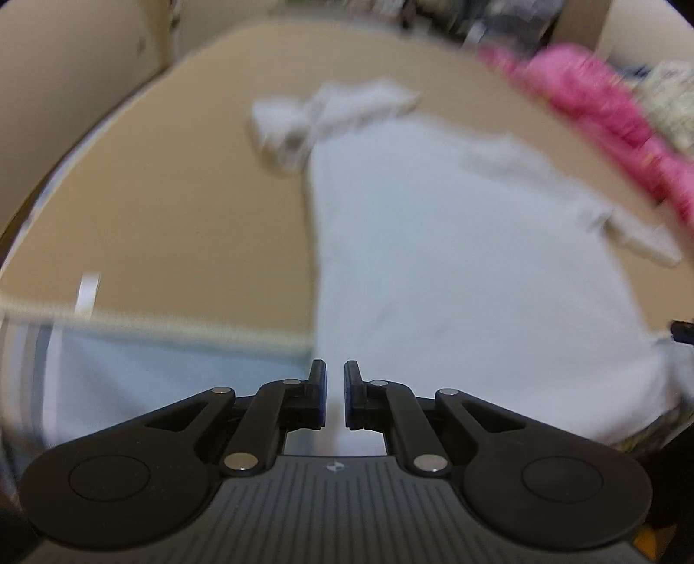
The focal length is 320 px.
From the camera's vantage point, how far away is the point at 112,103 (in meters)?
1.256

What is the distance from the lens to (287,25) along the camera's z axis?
1.098 m

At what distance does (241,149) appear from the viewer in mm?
387

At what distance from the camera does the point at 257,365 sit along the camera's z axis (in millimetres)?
222

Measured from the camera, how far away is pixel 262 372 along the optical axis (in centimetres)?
22.0

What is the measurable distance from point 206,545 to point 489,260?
0.328 metres

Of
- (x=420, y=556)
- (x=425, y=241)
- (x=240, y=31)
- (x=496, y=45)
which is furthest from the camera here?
(x=496, y=45)

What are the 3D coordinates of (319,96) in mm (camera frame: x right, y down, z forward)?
(-32, -312, 465)

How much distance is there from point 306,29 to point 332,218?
1.277 meters

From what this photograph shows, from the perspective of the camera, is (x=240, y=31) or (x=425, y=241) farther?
(x=240, y=31)

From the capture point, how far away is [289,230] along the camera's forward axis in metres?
0.308

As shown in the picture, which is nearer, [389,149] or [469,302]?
[469,302]

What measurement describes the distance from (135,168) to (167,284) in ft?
0.706

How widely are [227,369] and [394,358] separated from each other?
120 mm

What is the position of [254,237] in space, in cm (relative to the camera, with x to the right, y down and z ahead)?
(-7.8, -4.6, 29.6)

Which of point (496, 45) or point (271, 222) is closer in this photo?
point (271, 222)

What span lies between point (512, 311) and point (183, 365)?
0.282 metres

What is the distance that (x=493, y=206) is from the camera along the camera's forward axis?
1.249 ft

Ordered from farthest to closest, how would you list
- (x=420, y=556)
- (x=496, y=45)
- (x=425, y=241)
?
(x=496, y=45) > (x=425, y=241) > (x=420, y=556)

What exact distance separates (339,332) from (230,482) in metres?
0.185

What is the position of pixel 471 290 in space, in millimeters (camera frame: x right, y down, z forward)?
(120, 2, 277)

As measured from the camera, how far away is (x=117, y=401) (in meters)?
0.185

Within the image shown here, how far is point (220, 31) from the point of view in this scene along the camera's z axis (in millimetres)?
1428
